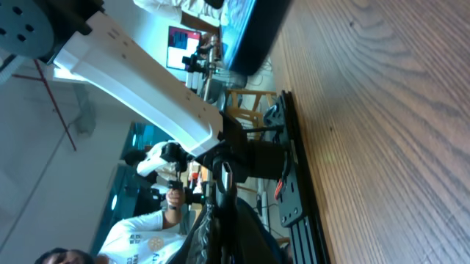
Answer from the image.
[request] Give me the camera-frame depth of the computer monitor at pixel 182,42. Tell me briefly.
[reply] Maybe 3316 mm.
